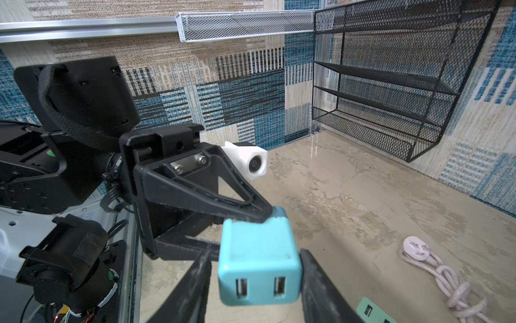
Question: Say the depth of the teal plug. No need to be exact.
Answer: approx. 8 cm

